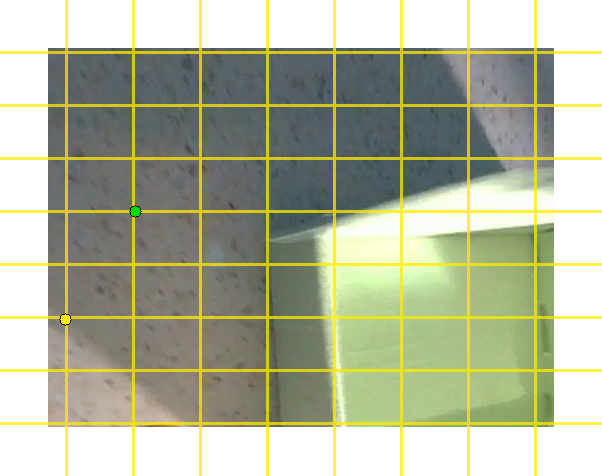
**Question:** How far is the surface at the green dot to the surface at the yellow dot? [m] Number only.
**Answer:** 0.041

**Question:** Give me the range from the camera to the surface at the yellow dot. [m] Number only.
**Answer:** 0.197

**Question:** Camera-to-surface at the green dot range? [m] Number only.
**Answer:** 0.210

